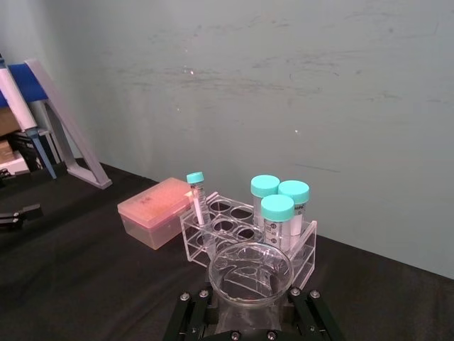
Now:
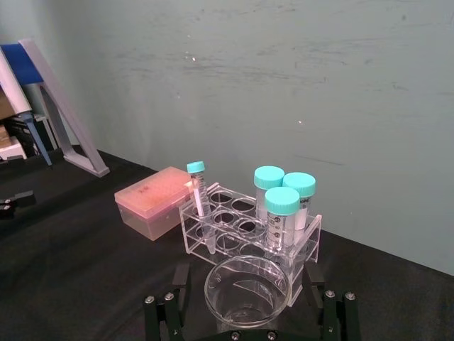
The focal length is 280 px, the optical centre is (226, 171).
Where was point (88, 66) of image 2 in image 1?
[89, 81]
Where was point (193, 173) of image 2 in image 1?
[192, 183]
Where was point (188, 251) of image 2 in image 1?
[189, 259]
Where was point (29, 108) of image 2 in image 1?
[34, 124]
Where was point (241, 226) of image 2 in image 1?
[240, 234]
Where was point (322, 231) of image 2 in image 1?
[318, 236]
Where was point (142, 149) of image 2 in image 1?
[143, 161]
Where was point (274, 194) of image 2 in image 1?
[270, 201]
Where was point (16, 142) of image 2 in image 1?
[19, 156]
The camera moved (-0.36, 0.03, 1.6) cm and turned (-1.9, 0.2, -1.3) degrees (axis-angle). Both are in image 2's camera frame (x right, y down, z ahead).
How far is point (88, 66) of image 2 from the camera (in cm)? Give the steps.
Match in image 1: (89, 81)
Lens distortion: small
Without the rotation = (89, 81) rotated by (1.9, -0.2, 1.3) degrees = (88, 67)
Disparity in y = 67 - 66 = 1 px, too small to triangulate
Depth by eye ≈ 111.9 cm
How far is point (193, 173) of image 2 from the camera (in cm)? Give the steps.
Match in image 1: (192, 183)
Lens distortion: small
Without the rotation = (192, 183) rotated by (1.9, -0.2, 1.3) degrees = (191, 173)
Disparity in x = 191 - 193 = -2 px, too small to triangulate
Depth by eye ≈ 34.0 cm
